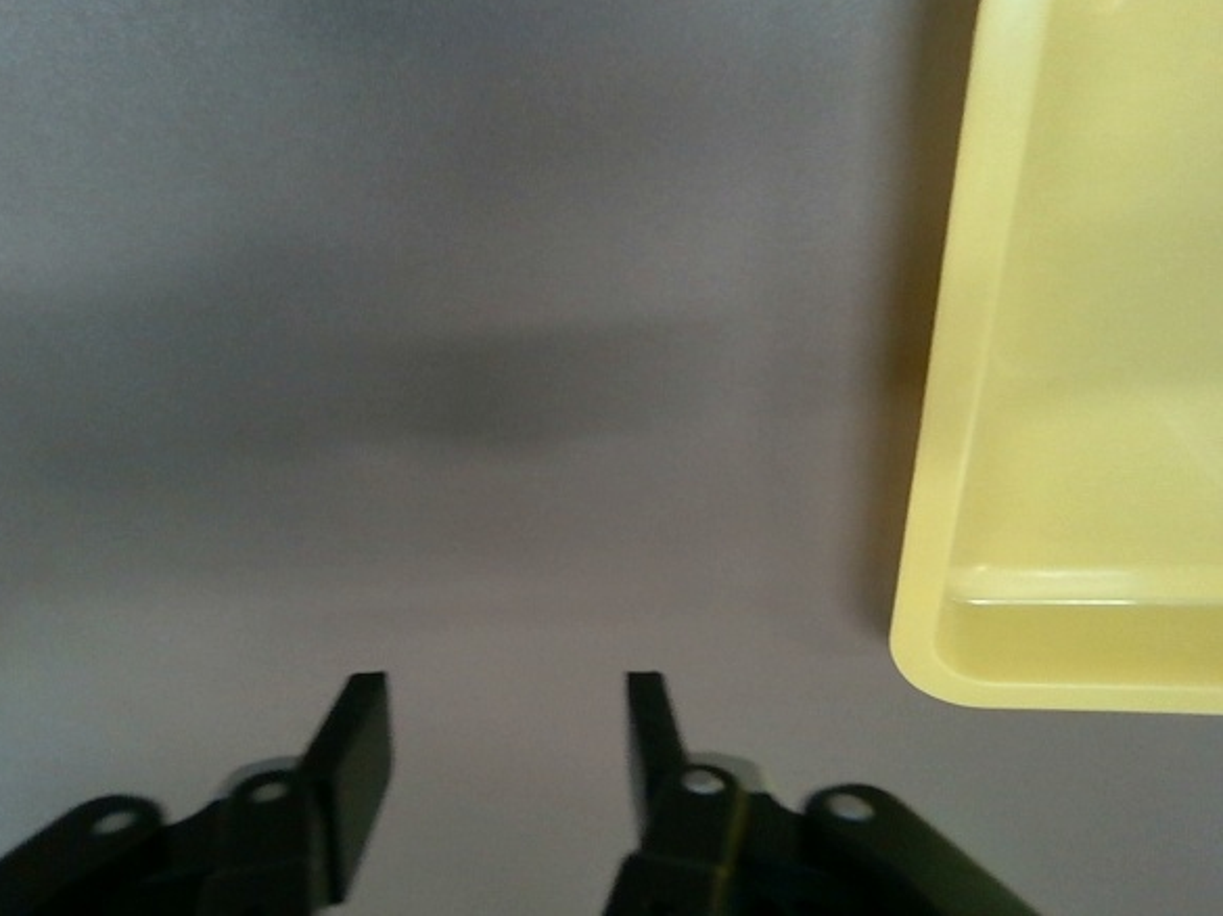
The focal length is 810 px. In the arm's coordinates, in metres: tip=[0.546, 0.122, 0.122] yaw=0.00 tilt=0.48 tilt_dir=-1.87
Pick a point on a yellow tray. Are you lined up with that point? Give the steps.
Yellow tray: at (1063, 576)
Where the gripper would land: (577, 395)
Offset right in the picture ≈ 0.174 m
Offset up in the picture ≈ -0.064 m
Picture right, in the arm's axes = (cos(yaw), sin(yaw)) = (cos(0.00), sin(0.00)) = (1.000, 0.000)
Picture up, in the arm's axes = (-sin(yaw), cos(yaw)) = (0.000, 1.000)
Move = offset right * picture right + offset up * picture up = 0.174 * (1.000, 0.000) + (-0.064) * (0.000, 1.000) = (0.174, -0.064) m
Goal = tip + move = (0.546, 0.122) + (0.174, -0.064) = (0.720, 0.058) m
Length of the move = sqrt(0.174^2 + (-0.064)^2) = 0.185 m
Lined up (within 0.02 m)? 0.185 >= 0.02, so no
